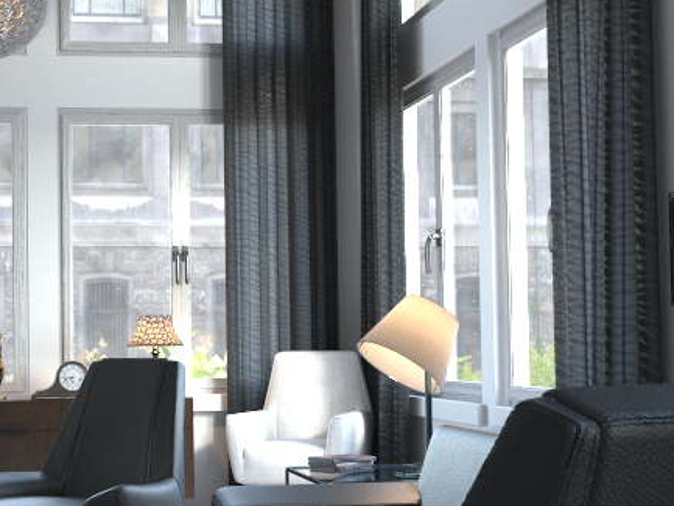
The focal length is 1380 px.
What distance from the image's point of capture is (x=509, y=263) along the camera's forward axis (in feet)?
18.0

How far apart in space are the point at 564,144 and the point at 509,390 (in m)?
1.24

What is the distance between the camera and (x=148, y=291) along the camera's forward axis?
278 inches

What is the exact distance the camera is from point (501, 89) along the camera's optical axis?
18.3ft

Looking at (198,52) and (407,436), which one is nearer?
(407,436)

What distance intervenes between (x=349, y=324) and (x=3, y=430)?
1928 mm

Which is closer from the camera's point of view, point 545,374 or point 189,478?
point 545,374

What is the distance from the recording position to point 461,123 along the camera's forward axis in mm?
6123

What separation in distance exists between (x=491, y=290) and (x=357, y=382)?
4.62 ft

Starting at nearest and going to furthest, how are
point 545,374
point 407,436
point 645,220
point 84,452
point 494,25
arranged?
point 645,220 → point 84,452 → point 545,374 → point 494,25 → point 407,436

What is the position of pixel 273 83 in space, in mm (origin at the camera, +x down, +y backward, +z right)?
(-876, -7158, -332)

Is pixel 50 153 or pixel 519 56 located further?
pixel 50 153

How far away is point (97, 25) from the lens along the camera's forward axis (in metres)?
7.09

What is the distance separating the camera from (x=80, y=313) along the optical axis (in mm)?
6965

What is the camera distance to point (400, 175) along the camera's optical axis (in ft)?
21.2

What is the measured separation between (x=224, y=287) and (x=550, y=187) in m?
2.44

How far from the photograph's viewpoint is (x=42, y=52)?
6.98 metres

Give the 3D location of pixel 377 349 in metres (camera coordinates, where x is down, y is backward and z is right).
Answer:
(0.33, -4.81, 0.14)

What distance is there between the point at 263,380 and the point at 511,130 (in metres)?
2.12

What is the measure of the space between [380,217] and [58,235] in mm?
1649

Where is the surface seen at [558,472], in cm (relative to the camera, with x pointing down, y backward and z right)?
(20, -130, 20)

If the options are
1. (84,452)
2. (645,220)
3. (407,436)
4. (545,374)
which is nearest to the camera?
(645,220)

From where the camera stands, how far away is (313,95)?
23.6 ft
